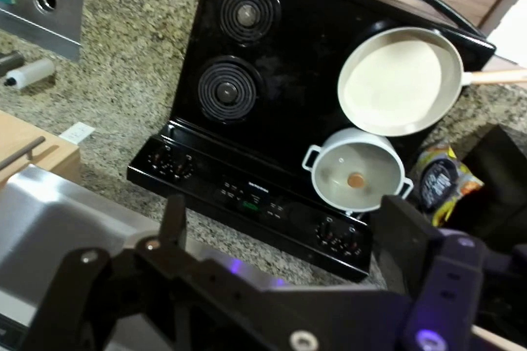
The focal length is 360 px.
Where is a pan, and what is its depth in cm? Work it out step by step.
Position in the image: (400, 83)
Opposite edges: (405, 26), (445, 113)
Span in pixels = √((445 - 405)² + (113 - 26)²) = 96 px
Real span ≈ 25.4 cm
Depth = focal length × real span / span in pixels = 360 × 25.4 / 96 = 95.2 cm
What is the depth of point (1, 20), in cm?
139.5
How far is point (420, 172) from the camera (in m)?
1.08
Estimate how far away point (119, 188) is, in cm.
108.3
